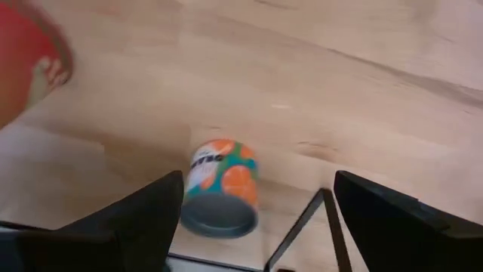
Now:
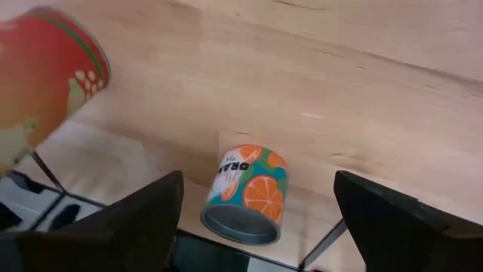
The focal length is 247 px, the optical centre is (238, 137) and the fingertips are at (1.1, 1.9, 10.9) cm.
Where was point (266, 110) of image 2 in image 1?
[239, 103]
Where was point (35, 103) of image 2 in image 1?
out of view
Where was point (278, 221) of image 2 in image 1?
[255, 206]
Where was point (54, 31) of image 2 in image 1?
[19, 18]
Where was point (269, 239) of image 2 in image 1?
[244, 230]
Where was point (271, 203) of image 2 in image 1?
[247, 190]
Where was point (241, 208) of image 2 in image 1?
[220, 195]
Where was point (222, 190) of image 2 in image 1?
[199, 181]
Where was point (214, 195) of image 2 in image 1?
[192, 187]
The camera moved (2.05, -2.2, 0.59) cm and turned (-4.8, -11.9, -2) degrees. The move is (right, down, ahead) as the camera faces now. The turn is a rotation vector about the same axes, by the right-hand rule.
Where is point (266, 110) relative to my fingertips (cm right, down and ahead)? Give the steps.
Match in image 1: (239, 103)
Lens distortion: small
Corrected for the turn = (239, 103) rotated by (4.8, 11.9, 2) degrees = (293, 81)
Shift in y = 81 - 110 = -29 px
Pixels from centre = 81 - 137 = -56 px
Depth = (focal length * move down - pixels from centre * move ahead) / shift = (247 * (-2.2) - (-56) * 0.59) / (-29) = (-543.4 - (-33.04)) / (-29) = -510.36 / (-29) = 17.6 cm
Right of the camera = (x - centre x) * depth / focal length = (266 - 238) * 17.6 / 247 = 2.0 cm
Down from the camera = (y - centre y) * depth / focal length = (110 - 137) * 17.6 / 247 = -1.9 cm
Offset = (right, down, depth) - fingertips = (2.0, -1.9, 17.6) - (1.1, 1.9, 10.9) = (0.9, -3.8, 6.7) cm
Between the fingers? no
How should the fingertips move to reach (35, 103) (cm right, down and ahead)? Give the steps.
Match in image 1: out of view, so can't triangulate
Estimated depth: about 14.1 cm
Right of the camera = (x - centre x) * depth / focal length = (35 - 238) * 14.1 / 247 = -11.6 cm
Down from the camera = (y - centre y) * depth / focal length = (103 - 137) * 14.1 / 247 = -1.9 cm
Offset = (right, down, depth) - fingertips = (-11.6, -1.9, 14.1) - (1.1, 1.9, 10.9) = (-12.7, -3.8, 3.2) cm
Between the fingers? no
